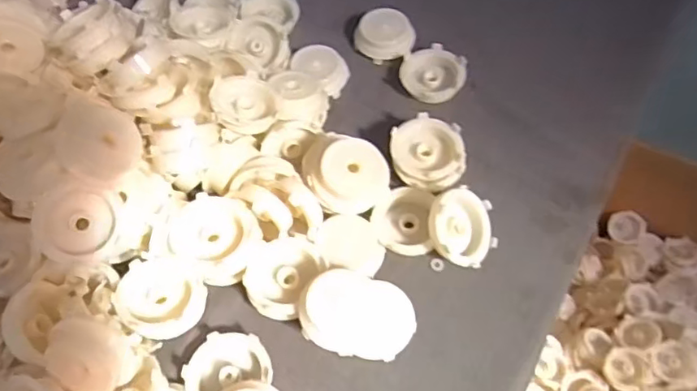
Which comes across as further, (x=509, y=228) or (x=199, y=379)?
(x=509, y=228)

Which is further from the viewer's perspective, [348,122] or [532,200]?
[348,122]

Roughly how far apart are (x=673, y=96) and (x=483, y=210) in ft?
2.507

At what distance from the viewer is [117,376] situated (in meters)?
0.344

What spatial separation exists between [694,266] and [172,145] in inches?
34.05

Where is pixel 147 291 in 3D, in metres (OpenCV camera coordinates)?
(-0.135, 0.064, 0.384)

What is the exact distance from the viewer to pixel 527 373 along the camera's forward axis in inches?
15.21

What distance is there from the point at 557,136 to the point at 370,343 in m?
0.230

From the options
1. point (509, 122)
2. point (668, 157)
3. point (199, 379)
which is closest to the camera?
point (199, 379)

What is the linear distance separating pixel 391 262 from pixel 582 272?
61.0 centimetres

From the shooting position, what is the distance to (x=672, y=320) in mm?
809

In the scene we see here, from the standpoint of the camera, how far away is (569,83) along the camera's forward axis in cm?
47.9

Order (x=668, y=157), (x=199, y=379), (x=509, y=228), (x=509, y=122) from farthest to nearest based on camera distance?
(x=668, y=157), (x=509, y=122), (x=509, y=228), (x=199, y=379)

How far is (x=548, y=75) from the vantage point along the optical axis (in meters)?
0.486

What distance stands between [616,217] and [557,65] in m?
0.576

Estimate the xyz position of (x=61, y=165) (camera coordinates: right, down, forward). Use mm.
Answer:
(-180, -19, 360)

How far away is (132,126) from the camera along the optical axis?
370mm

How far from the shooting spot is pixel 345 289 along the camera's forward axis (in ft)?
1.235

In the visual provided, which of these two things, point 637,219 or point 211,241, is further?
point 637,219

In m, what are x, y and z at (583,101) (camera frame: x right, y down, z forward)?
(0.194, -0.077, 0.472)

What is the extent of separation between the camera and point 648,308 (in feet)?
2.751

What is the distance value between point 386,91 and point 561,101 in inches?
5.78

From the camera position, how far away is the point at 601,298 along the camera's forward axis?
2.861 ft
